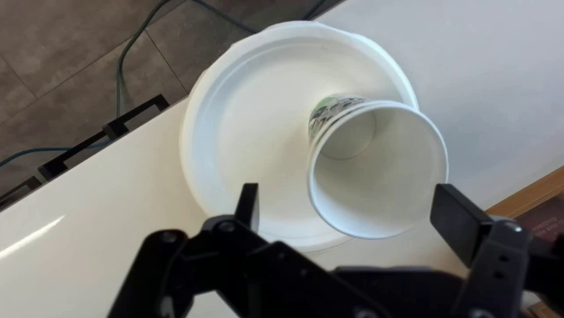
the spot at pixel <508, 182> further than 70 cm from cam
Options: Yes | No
No
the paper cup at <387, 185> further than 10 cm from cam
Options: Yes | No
Yes
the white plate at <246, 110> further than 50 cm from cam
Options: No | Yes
No
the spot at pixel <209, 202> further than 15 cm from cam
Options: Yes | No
Yes
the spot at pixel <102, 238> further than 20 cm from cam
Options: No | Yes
Yes
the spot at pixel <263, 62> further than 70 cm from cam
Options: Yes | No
No
